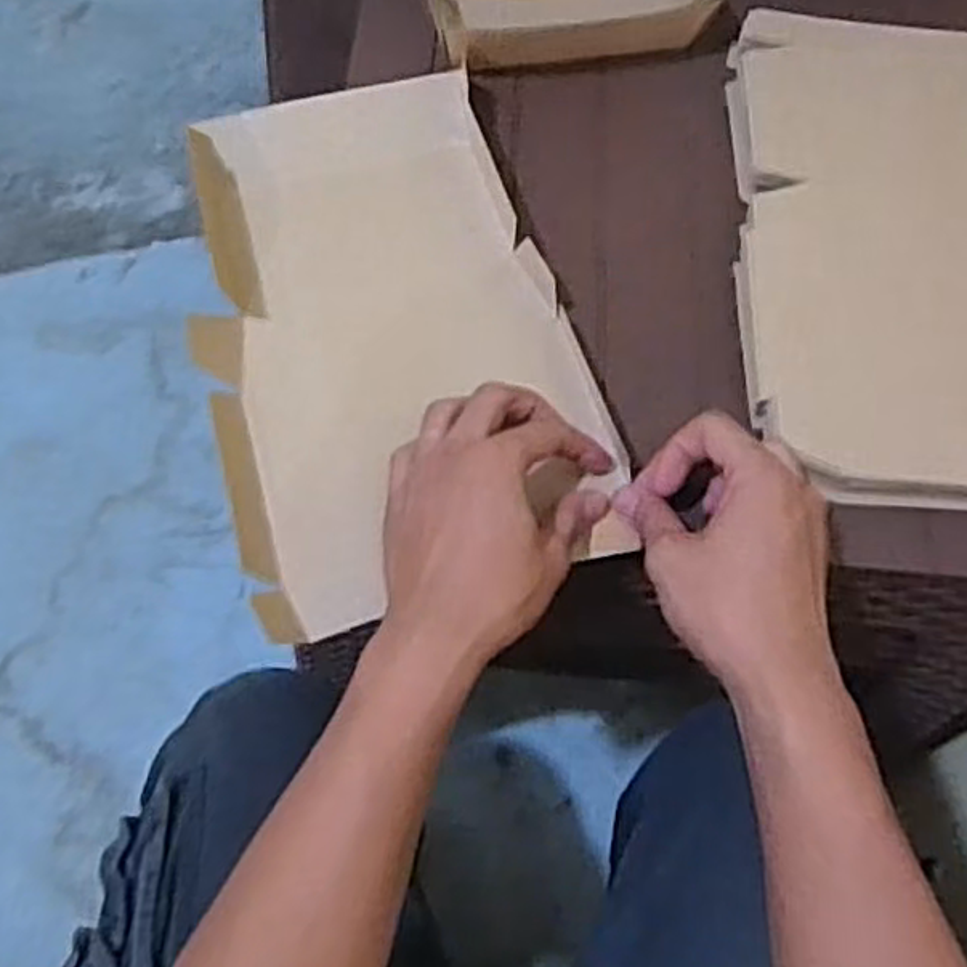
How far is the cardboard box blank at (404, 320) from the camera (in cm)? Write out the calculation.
Endpoints: (188, 134), (384, 606)
True span: about 28.5 cm
Span in pixels = sqrt((384 - 188)^2 + (606 - 134)^2) = 511 px
Focal length: about 1040 px
Depth = focal length * true span / span in pixels = 1040 * 28.5 / 511 = 58.0 cm
